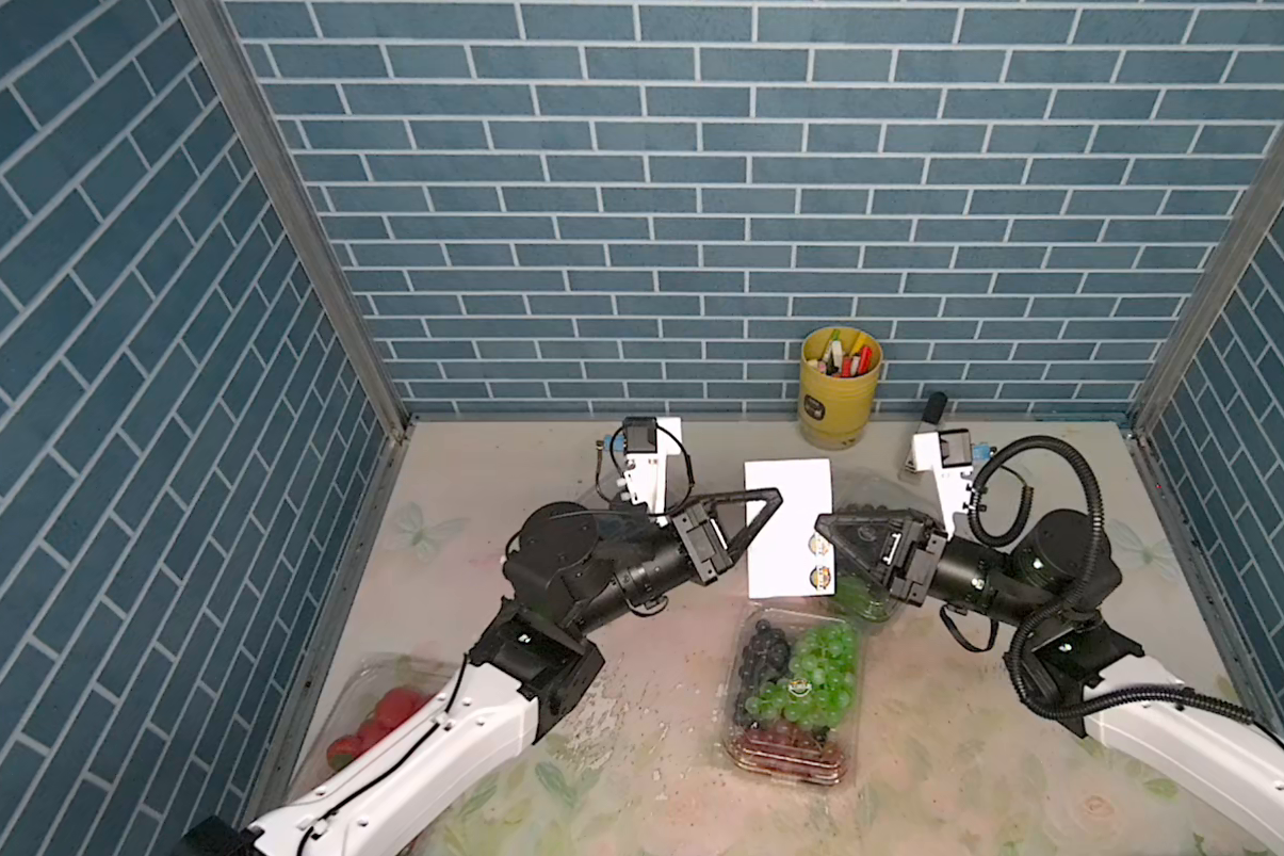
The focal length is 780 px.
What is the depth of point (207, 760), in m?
0.831
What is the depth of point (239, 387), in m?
0.883
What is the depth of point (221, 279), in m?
0.859
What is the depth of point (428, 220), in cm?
100.7
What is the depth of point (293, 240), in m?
0.993
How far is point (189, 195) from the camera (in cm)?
80.9
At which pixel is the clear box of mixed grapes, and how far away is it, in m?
(796, 676), 0.872 m
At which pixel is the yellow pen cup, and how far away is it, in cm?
(839, 376), 109.4 cm
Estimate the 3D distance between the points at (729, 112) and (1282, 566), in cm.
86.4
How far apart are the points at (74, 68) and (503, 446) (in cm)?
63.8
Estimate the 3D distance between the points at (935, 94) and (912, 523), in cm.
54.0
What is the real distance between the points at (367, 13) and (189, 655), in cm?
69.1
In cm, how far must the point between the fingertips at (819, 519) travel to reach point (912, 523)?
8.0
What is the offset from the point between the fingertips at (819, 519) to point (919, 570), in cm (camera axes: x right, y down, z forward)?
7.3, 3.8, -5.7
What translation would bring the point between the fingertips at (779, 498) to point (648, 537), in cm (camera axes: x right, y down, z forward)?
-10.8, 3.1, -4.5
